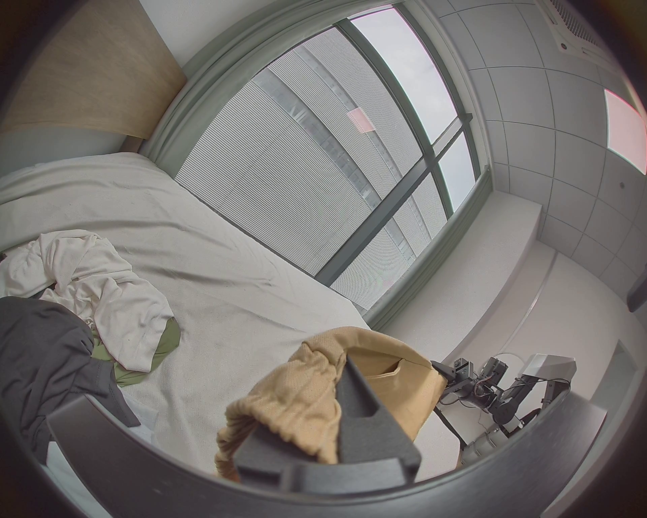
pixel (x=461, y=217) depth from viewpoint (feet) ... 5.6
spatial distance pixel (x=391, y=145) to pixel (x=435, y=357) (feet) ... 6.8
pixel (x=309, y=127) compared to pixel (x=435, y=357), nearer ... pixel (x=309, y=127)
